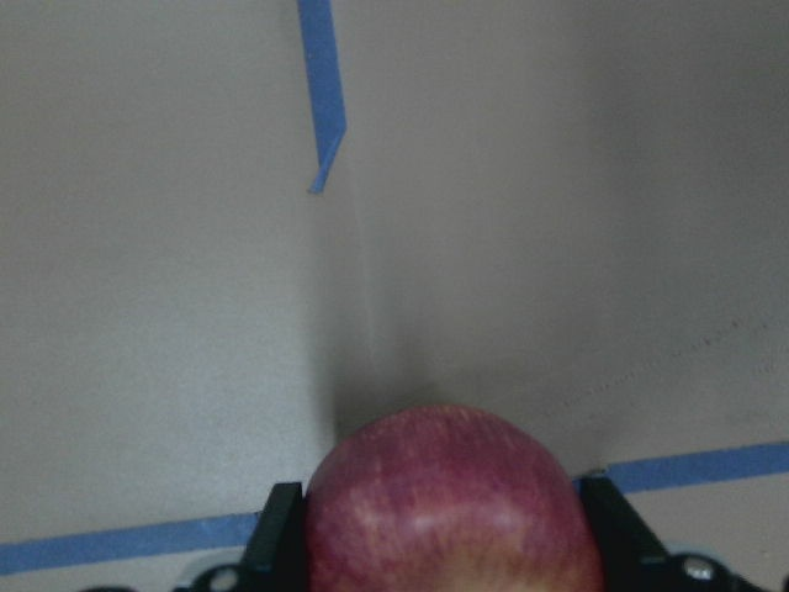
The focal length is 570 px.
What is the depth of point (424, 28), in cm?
17.4
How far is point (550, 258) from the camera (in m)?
0.17
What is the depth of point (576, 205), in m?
0.17
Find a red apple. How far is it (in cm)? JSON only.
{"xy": [439, 498], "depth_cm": 13.2}
